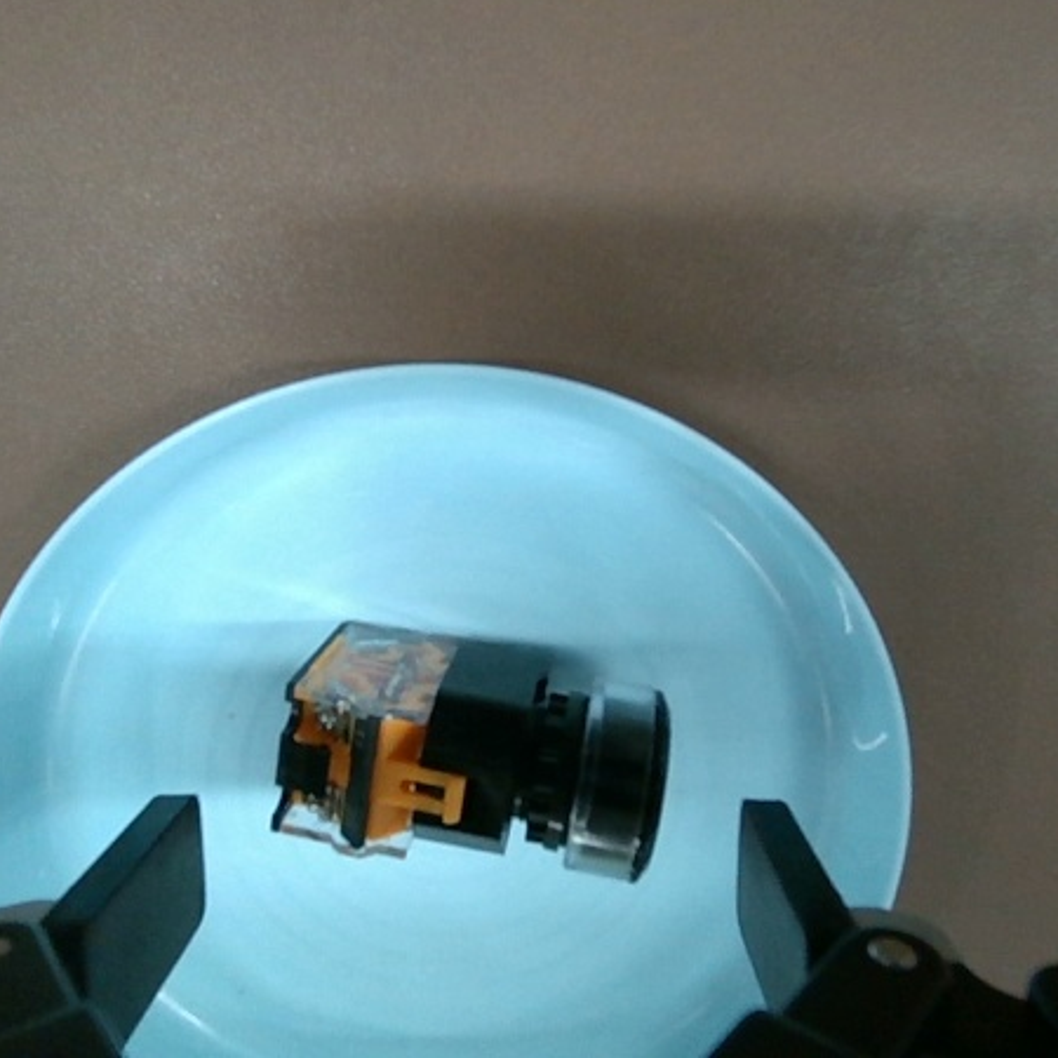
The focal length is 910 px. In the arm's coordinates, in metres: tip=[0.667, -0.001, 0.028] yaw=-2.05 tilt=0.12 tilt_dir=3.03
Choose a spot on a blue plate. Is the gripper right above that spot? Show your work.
Blue plate: at (121, 612)
Where the gripper would land: (470, 848)
Offset right in the picture ≈ -0.066 m
Offset up in the picture ≈ 0.039 m
Picture right, in the arm's axes = (cos(yaw), sin(yaw)) = (cos(-2.05), sin(-2.05)) = (-0.461, -0.887)
Picture up, in the arm's axes = (-sin(yaw), cos(yaw)) = (0.887, -0.461)
Move = offset right × picture right + offset up × picture up = -0.066 × (-0.461, -0.887) + 0.039 × (0.887, -0.461) = (0.065, 0.041) m
Target = tip + move = (0.667, -0.001) + (0.065, 0.041) = (0.732, 0.040) m
Length of the move = √(0.065² + 0.041²) = 0.077 m
Lined up (within 0.02 m)? 0.077 ≥ 0.02, so no
